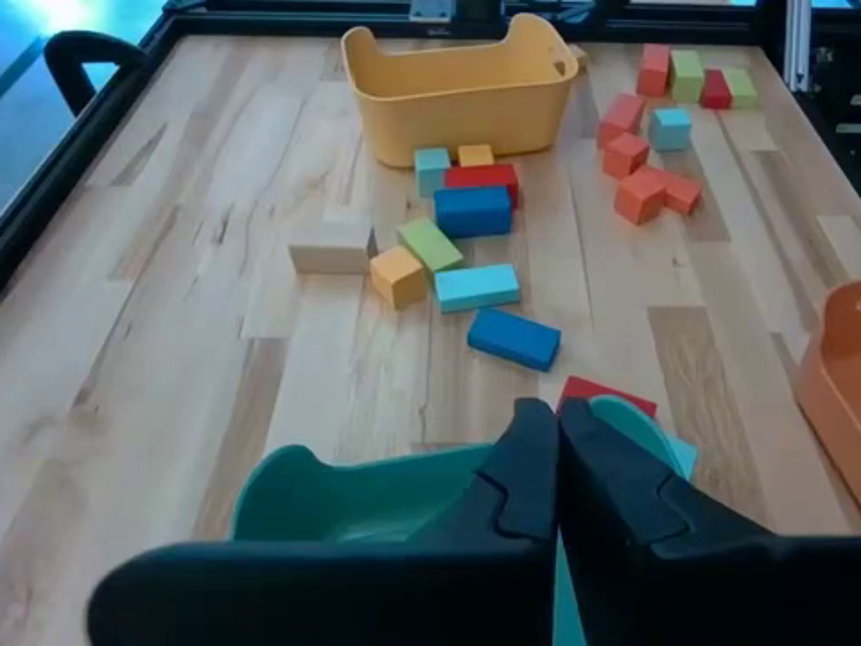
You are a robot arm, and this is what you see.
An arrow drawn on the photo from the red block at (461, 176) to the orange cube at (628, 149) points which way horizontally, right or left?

right

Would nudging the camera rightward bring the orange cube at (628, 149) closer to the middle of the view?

yes

